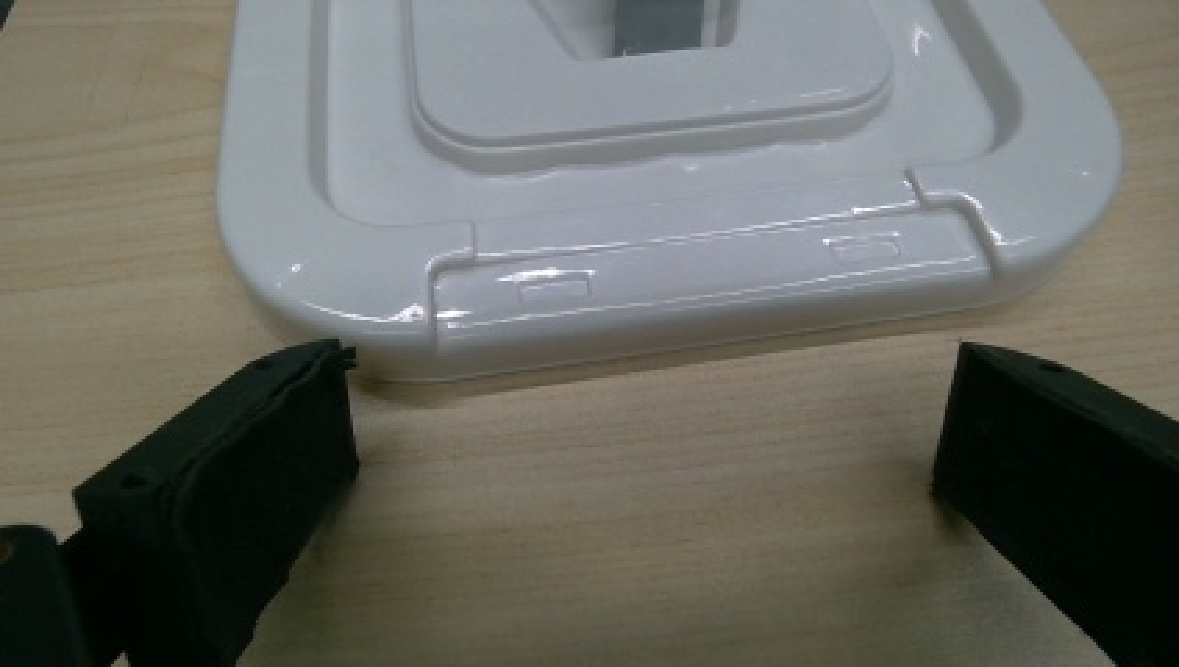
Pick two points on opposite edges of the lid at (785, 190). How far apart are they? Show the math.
Actual size ≈ 16.4 cm
Edges: (218, 190), (1113, 190)
Size in the image = 1113 − 218 = 895 px
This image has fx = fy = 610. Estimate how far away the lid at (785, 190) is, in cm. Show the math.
Depth = focal length × actual size / size in the image = 610 × 16.4 / 895 = 11.2 cm
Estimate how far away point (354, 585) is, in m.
0.09
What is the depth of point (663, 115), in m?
0.12
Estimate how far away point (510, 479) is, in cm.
10.0
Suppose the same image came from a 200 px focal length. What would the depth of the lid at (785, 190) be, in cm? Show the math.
Depth = focal length × actual size / size in the image = 200 × 16.4 / 895 = 3.7 cm
